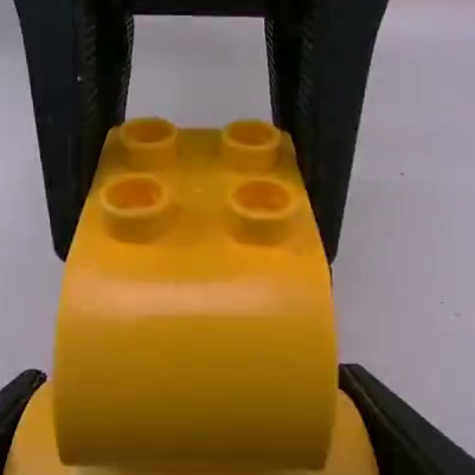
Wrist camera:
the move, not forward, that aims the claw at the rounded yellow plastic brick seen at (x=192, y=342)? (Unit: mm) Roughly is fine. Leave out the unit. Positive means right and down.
-1, -37
